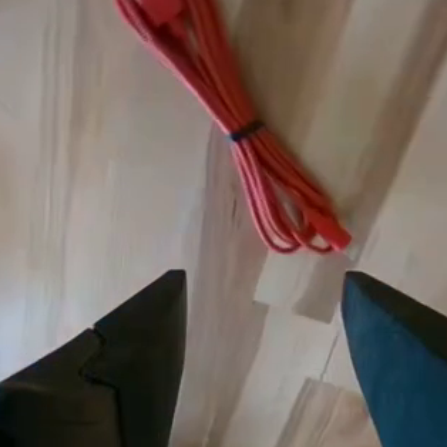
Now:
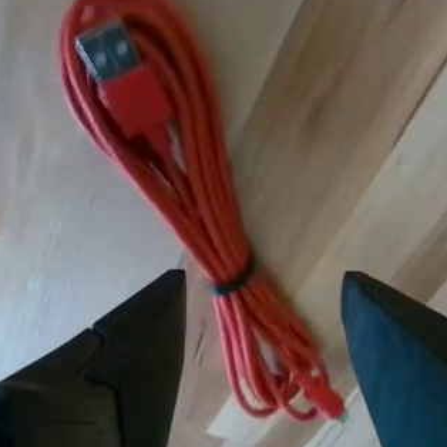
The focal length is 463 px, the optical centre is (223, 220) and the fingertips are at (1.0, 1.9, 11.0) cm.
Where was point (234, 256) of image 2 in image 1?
[242, 112]
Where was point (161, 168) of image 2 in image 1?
[182, 49]
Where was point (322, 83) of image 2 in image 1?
out of view
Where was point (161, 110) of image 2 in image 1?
[177, 5]
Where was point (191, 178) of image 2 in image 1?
[203, 53]
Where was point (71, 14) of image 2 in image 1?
out of view
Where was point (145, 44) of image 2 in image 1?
out of view
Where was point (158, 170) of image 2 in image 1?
[181, 50]
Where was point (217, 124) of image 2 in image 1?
[217, 14]
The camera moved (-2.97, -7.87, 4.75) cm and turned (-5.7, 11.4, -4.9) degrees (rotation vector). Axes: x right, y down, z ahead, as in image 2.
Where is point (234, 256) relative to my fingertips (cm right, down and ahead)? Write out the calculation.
Same point in image 1: (242, 112)
Lens distortion: small
With the camera's turn undone = (242, 112) rotated by (5.7, -11.4, 4.9) degrees = (160, 59)
Parallax in y = 59 − 256 = -197 px
Pixels from centre = 59 − 220 = -161 px
Depth = (focal length × move down − pixels from centre × move ahead) / parallax = (463 × (-7.87) − (-161) × 4.75) / (-197) = (-3643.81 − (-764.75)) / (-197) = -2879.06 / (-197) = 14.6 cm
Right of the camera = (x − centre x) × depth / focal length = (234 − 223) × 14.6 / 463 = 0.3 cm
Down from the camera = (y − centre y) × depth / focal length = (256 − 220) × 14.6 / 463 = 1.1 cm
From the fingertips = (right, down, depth) − fingertips = (0.3, 1.1, 14.6) − (1.0, 1.9, 11.0) = (-0.7, -0.8, 3.6) cm
Would the fingertips close on that exact spot? no
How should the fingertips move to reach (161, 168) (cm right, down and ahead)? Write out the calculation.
Same point in image 1: (182, 49)
Lens distortion: small
With the camera's turn undone = (182, 49) rotated by (5.7, -11.4, 4.9) degrees = (101, -20)
Parallax in y = -20 − 168 = -188 px
Pixels from centre = -20 − 220 = -240 px
Depth = (focal length × move down − pixels from centre × move ahead) / parallax = (463 × (-7.87) − (-240) × 4.75) / (-188) = (-3643.81 − (-1140)) / (-188) = -2503.81 / (-188) = 13.3 cm
Right of the camera = (x − centre x) × depth / focal length = (161 − 223) × 13.3 / 463 = -1.8 cm
Down from the camera = (y − centre y) × depth / focal length = (168 − 220) × 13.3 / 463 = -1.5 cm
From the fingertips = (right, down, depth) − fingertips = (-1.8, -1.5, 13.3) − (1.0, 1.9, 11.0) = (-2.8, -3.4, 2.3) cm
Would the fingertips close on that exact spot? no
